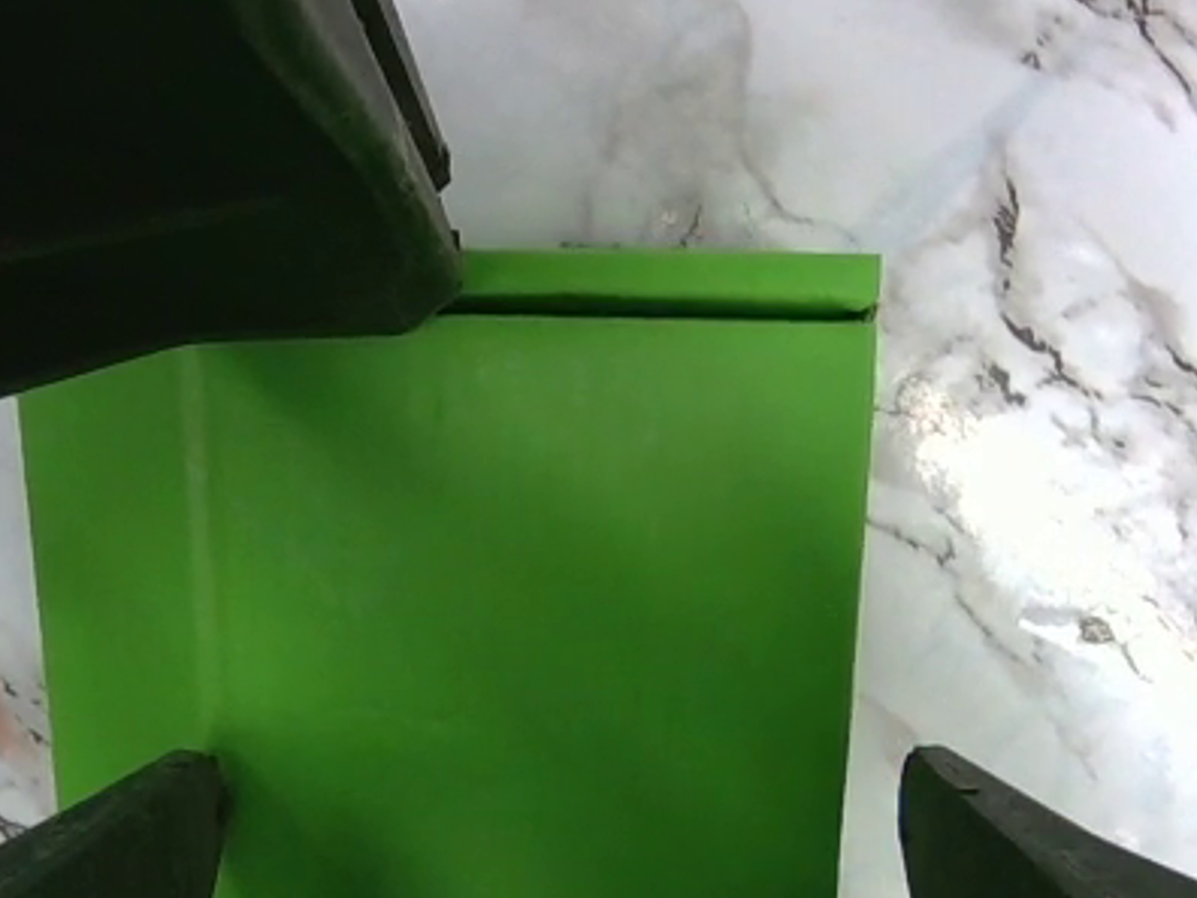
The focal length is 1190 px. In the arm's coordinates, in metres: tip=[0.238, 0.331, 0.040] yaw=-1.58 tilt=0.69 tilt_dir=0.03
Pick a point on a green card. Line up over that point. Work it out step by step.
Green card: pixel (491, 585)
Where the gripper would land: (555, 780)
Offset right in the picture ≈ -0.006 m
Offset up in the picture ≈ 0.026 m
Picture right, in the arm's axes = (cos(yaw), sin(yaw)) = (cos(-1.58), sin(-1.58)) = (-0.009, -1.000)
Picture up, in the arm's axes = (-sin(yaw), cos(yaw)) = (1.000, -0.009)
Move = offset right × picture right + offset up × picture up = -0.006 × (-0.009, -1.000) + 0.026 × (1.000, -0.009) = (0.026, 0.006) m
New position = tip + move = (0.238, 0.331) + (0.026, 0.006) = (0.264, 0.337) m
Length of the move = √(0.026² + 0.006²) = 0.027 m
Lined up before moving (within 0.02 m)? 0.027 ≥ 0.02, so no
